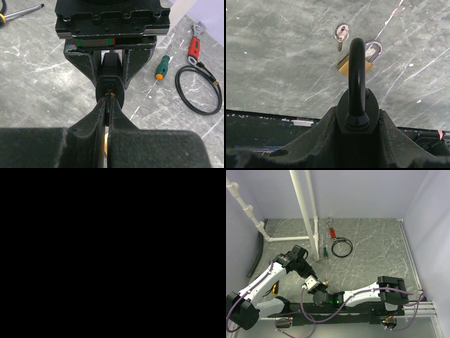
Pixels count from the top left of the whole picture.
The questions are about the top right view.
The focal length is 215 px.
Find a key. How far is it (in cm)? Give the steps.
Location: (340, 33)
Endpoints: (341, 23), (341, 48)
Apparent size = 48 - 23 = 25 px
Actual size ≈ 2.8 cm
Depth = focal length · actual size / apparent size = 215 · 2.8 / 25 = 24.1 cm
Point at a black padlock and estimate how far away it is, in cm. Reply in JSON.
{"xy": [343, 66], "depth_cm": 25.6}
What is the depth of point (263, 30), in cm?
19.9
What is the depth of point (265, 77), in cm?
23.4
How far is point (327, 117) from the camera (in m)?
0.124
